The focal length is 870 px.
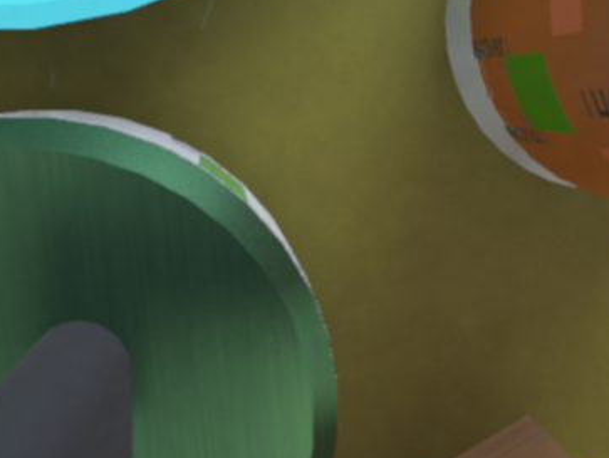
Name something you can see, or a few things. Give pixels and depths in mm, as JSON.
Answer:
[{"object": "can", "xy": [116, 255], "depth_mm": 116}]

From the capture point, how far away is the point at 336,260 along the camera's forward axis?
155 mm

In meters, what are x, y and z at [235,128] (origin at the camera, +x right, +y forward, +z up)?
(-0.012, 0.150, 0.017)

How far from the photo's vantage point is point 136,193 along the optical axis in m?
0.115

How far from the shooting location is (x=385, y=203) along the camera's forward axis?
15.5cm

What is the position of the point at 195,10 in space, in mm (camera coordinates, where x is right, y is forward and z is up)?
(-18, 146, 37)

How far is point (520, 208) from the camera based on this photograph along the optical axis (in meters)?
0.157

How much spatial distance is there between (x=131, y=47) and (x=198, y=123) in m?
0.017

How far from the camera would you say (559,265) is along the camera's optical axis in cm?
16.0

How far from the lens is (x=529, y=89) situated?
11.8cm

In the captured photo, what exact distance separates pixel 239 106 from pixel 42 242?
0.154ft

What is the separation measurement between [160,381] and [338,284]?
0.150 ft

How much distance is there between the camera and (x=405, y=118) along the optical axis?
0.152 m

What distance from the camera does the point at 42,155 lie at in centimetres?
11.3
